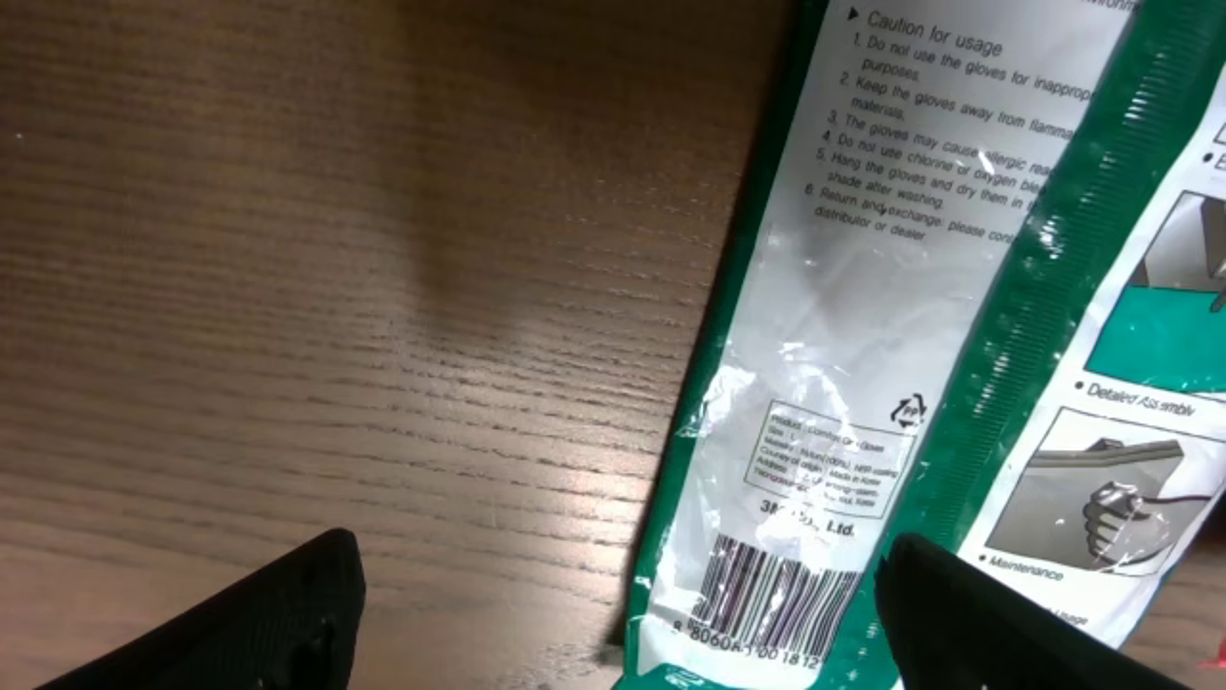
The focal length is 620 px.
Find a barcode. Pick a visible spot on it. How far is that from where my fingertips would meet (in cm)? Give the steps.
Where the fingertips would meet: pixel (610, 566), depth ≈ 9.5 cm
Barcode: pixel (772, 604), depth ≈ 15.2 cm
Forward = object depth - fingertip depth = 15.2 - 9.5 = 5.7 cm
Right of the fingertips ≈ 3.9 cm
Down from the fingertips ≈ 2.9 cm
Straight-line distance = √(forward² + right² + down²) = √(5.7² + 3.9² + 2.9²) = 7.5 cm
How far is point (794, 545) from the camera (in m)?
0.15
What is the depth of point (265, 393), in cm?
14.3
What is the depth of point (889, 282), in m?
0.13
